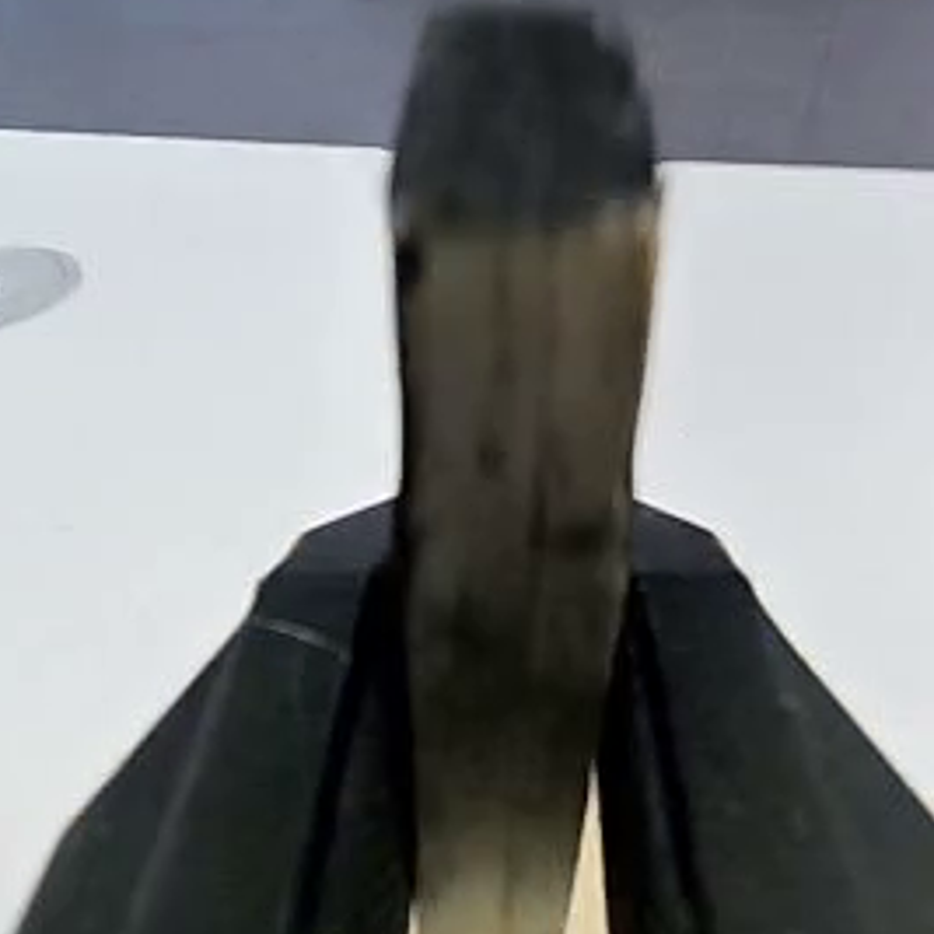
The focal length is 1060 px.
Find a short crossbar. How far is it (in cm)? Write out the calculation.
Pixel: (515, 606)
Edges: (404, 619), (620, 619)
Span in pixels = 620 − 404 = 216 px
True span ≈ 1.4 cm
Depth = focal length × true span / span in pixels = 1060 × 1.4 / 216 = 6.9 cm
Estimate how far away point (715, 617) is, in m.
0.073
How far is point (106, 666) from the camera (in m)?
0.207
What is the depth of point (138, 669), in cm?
20.5
